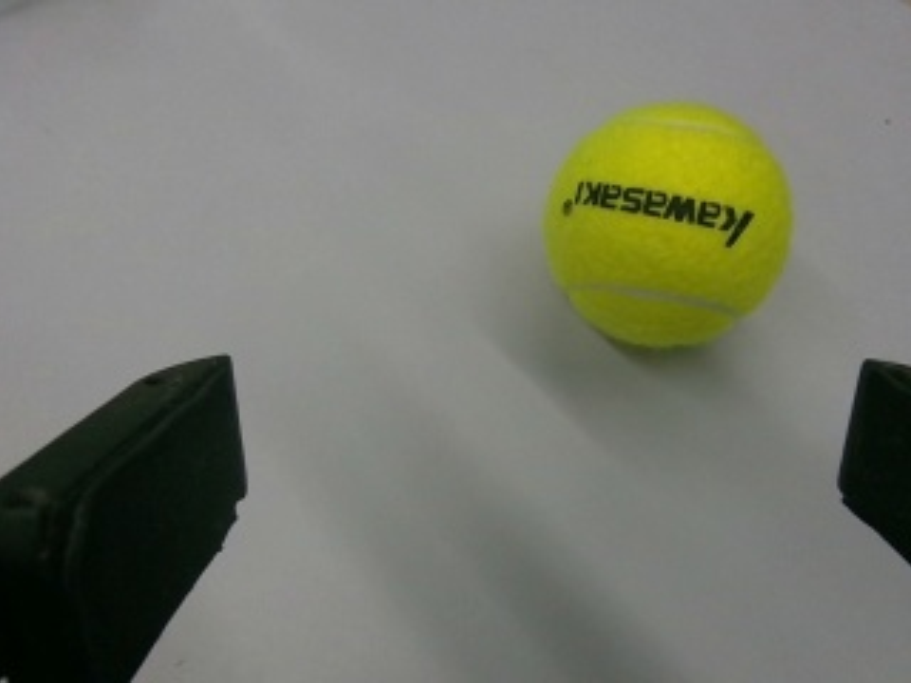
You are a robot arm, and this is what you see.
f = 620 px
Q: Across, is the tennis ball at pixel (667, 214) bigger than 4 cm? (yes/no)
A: yes
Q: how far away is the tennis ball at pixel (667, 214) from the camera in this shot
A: around 14.4 cm
